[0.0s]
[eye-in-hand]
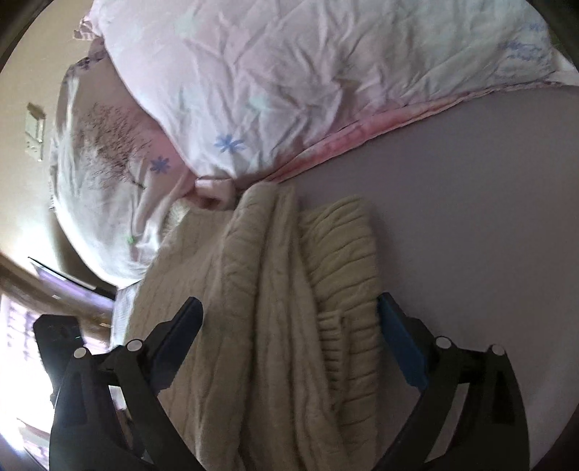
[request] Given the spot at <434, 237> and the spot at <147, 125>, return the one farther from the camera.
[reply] The spot at <147, 125> is farther.
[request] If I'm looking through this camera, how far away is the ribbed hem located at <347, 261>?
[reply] Close to 4.8 inches.
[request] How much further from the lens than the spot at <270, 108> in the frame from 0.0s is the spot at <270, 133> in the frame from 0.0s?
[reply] It's 0.9 inches deeper.
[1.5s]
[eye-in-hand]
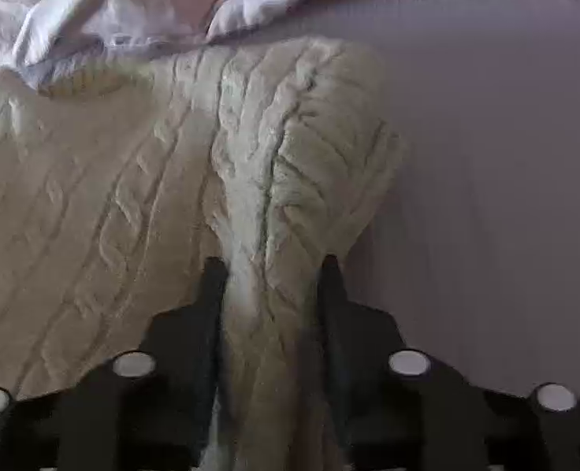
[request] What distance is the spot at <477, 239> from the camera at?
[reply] It's about 6.4 inches away.
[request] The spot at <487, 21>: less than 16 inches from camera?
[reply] yes
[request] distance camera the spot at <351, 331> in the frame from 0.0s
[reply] Roughly 4.1 inches.
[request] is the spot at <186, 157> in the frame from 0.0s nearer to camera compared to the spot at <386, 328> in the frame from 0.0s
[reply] no
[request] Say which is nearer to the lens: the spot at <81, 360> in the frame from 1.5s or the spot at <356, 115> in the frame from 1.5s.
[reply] The spot at <81, 360> in the frame from 1.5s is nearer.
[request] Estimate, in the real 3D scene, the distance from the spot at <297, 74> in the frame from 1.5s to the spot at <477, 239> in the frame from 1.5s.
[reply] Estimated: 3.3 inches.
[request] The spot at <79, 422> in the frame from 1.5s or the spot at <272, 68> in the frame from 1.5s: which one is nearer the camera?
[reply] The spot at <79, 422> in the frame from 1.5s is nearer.
